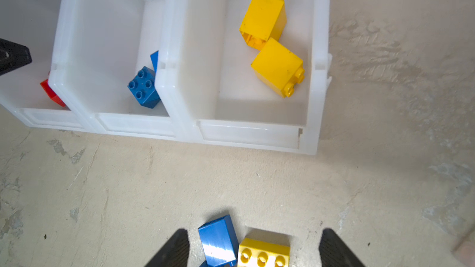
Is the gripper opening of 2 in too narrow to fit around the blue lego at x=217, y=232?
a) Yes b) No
b)
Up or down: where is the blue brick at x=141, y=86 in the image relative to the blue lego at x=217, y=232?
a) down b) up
b)
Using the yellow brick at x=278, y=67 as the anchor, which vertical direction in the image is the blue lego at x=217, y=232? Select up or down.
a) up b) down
b)
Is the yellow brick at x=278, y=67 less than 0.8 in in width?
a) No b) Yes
a)
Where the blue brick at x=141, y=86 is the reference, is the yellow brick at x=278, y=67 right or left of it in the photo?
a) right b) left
a)
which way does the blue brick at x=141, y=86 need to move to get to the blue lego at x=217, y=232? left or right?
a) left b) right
b)
